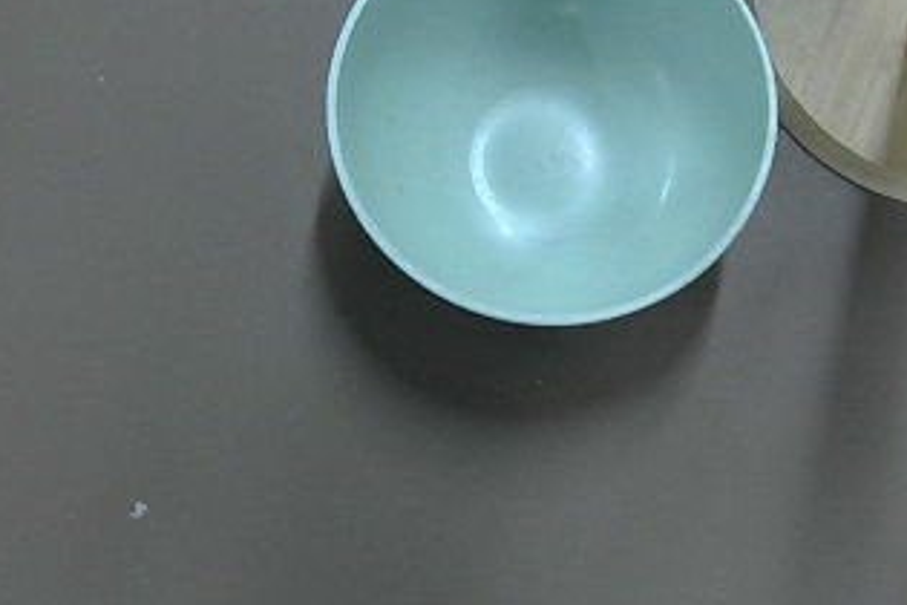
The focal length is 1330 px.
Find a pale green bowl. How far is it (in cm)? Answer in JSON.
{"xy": [554, 82], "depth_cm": 44.4}
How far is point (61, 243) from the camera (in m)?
0.442
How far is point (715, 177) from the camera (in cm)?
41.5
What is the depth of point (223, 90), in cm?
45.2
